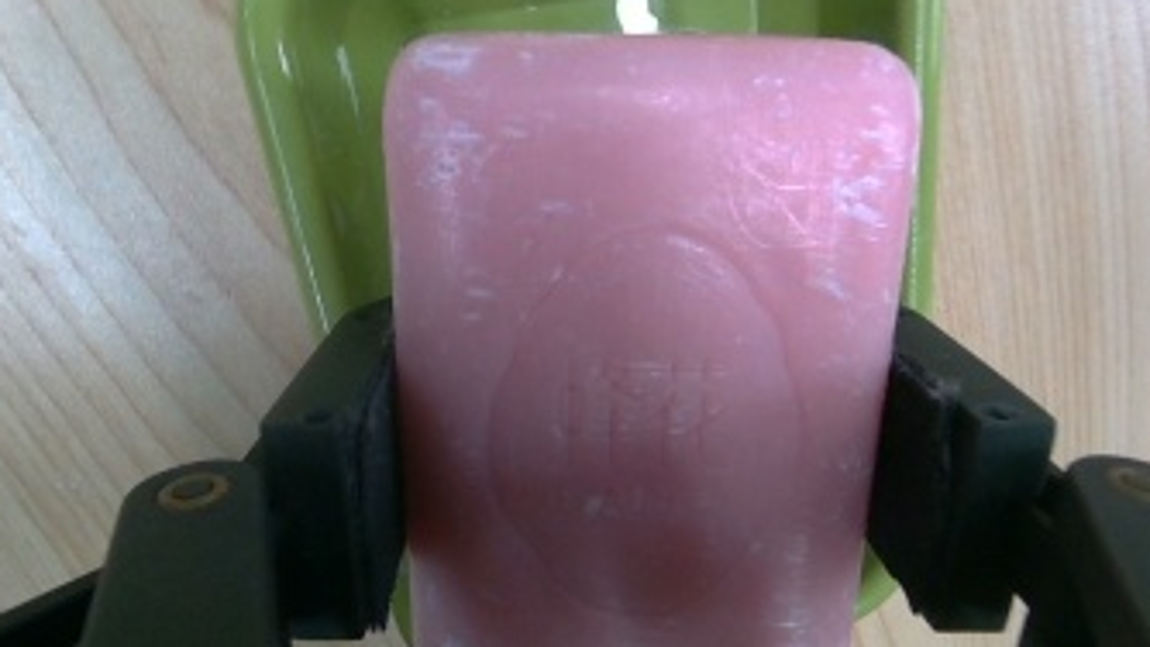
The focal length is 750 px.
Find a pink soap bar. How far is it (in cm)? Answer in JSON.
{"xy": [649, 184], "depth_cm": 6.9}
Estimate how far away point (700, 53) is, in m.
0.068
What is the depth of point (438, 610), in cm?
8.4
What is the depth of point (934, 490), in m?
0.074
